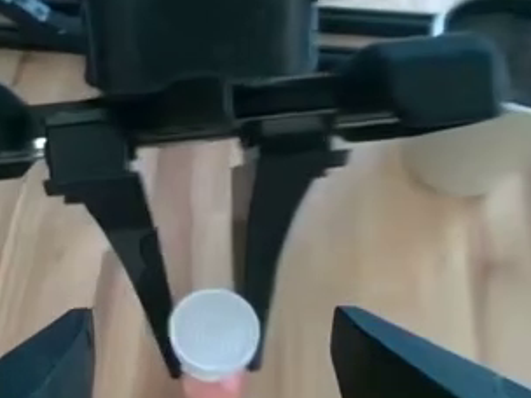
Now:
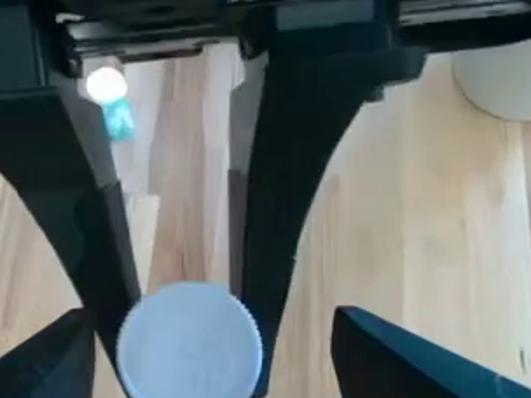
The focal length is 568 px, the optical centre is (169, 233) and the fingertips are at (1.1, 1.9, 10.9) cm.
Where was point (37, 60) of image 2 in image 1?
[123, 155]
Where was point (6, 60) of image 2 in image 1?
[103, 155]
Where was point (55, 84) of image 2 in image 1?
[132, 169]
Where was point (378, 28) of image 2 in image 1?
[322, 134]
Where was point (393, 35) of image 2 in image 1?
[332, 138]
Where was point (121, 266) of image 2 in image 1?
[166, 280]
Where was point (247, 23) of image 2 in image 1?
[243, 129]
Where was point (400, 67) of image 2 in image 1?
[329, 161]
